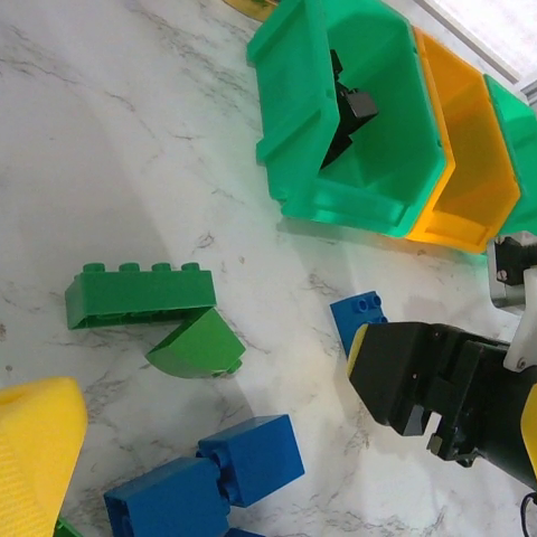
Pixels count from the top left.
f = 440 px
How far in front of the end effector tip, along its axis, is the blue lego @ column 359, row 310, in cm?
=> About 18.0 cm, forward only.
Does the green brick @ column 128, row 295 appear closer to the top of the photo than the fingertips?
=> Yes.
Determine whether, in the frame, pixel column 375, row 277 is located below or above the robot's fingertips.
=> In the frame, pixel column 375, row 277 is above the robot's fingertips.
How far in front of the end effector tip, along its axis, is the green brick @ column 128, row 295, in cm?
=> About 9.5 cm, forward only.
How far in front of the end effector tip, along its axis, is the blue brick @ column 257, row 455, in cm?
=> About 7.0 cm, forward only.
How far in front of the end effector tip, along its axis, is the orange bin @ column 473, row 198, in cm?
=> About 34.0 cm, forward only.
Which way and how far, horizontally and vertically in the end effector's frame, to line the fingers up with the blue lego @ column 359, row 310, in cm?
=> It's 3.7 cm right and 10.2 cm down.
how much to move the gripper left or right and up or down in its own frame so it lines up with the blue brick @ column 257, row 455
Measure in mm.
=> Move 22 mm left and 111 mm down.
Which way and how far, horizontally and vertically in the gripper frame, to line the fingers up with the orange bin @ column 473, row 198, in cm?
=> It's 16.4 cm right and 8.0 cm down.
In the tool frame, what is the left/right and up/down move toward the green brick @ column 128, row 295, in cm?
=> Go 8.0 cm left and 3.6 cm down.
